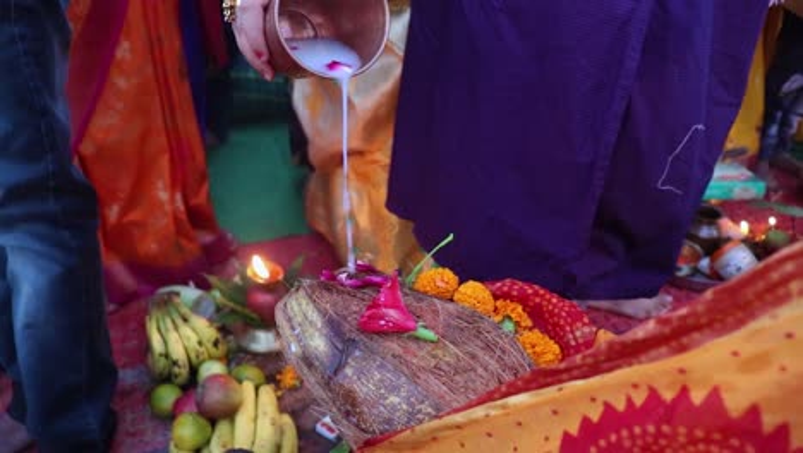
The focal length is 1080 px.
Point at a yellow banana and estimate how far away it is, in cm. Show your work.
Pixel: (174, 350)
Opposite edges: (160, 311), (184, 383)
Size in pixels = sqrt((184 - 160)^2 + (383 - 311)^2) = 76 px
True size ≈ 10.5 cm
Depth = focal length * true size / size in pixels = 1080 * 10.5 / 76 = 149.2 cm
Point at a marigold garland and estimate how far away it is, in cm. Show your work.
Pixel: (491, 309)
Opposite edges: (424, 271), (561, 354)
Size in pixels = sqrt((561 - 424)^2 + (354 - 271)^2) = 160 px
True size ≈ 18.0 cm
Depth = focal length * true size / size in pixels = 1080 * 18.0 / 160 = 121.5 cm
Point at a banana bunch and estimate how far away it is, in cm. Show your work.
Pixel: (179, 340)
Opposite edges: (158, 295), (191, 376)
Size in pixels = sqrt((191 - 158)^2 + (376 - 295)^2) = 87 px
True size ≈ 12.3 cm
Depth = focal length * true size / size in pixels = 1080 * 12.3 / 87 = 152.7 cm
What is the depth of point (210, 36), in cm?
196.6
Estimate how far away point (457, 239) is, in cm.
152.5
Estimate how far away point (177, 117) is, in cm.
170.5
